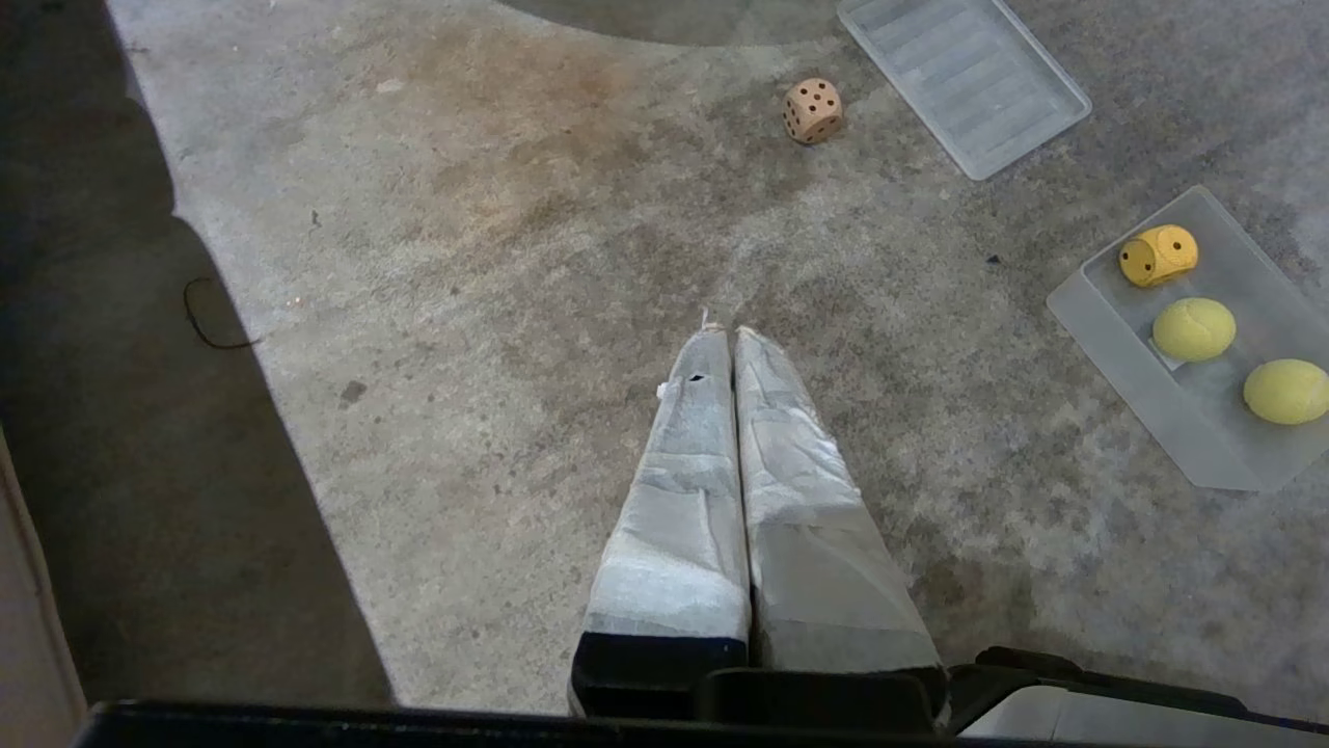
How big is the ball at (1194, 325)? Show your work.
Real span ≈ 6.4 cm
Opposite edges: (1194, 297), (1194, 361)
Span in the image = 361 - 297 = 64 px
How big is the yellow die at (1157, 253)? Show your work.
Real span ≈ 5.6 cm
Opposite edges: (1148, 229), (1168, 279)
Span in the image = sqrt((1168 - 1148)^2 + (279 - 229)^2) = 54 px
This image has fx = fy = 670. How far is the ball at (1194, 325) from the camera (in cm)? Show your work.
Depth = focal length * real span / span in the image = 670 * 6.4 / 64 = 67.0 cm
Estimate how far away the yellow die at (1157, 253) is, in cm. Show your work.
Depth = focal length * real span / span in the image = 670 * 5.6 / 54 = 69.5 cm
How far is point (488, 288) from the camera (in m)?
0.689
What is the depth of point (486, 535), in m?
0.631
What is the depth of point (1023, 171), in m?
0.768
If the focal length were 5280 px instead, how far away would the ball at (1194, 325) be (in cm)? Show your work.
Depth = focal length * real span / span in the image = 5280 * 6.4 / 64 = 528.0 cm
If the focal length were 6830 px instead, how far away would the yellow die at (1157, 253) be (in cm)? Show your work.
Depth = focal length * real span / span in the image = 6830 * 5.6 / 54 = 708.3 cm
